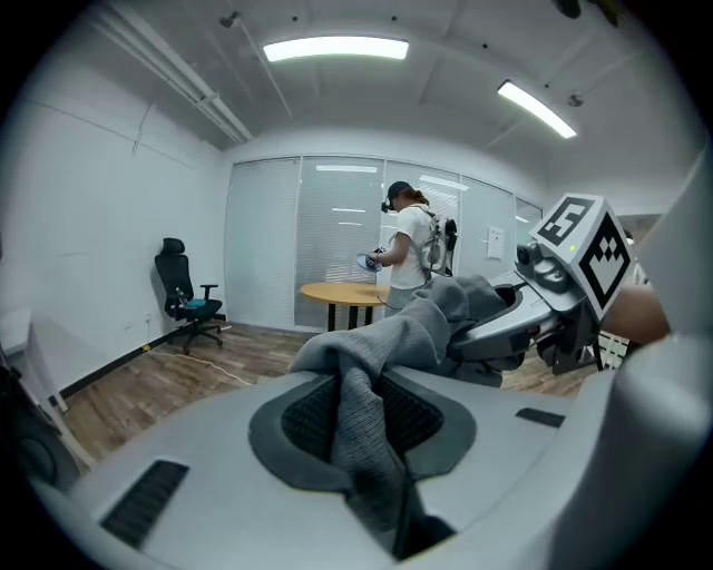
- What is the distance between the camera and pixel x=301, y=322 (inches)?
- 84.1 in
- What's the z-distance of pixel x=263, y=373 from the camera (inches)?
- 49.4 in
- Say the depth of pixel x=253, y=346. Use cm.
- 163.2 cm
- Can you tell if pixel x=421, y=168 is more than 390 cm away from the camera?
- no
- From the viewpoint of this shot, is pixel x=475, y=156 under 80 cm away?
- no
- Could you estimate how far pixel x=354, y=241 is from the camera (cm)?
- 196.7 cm
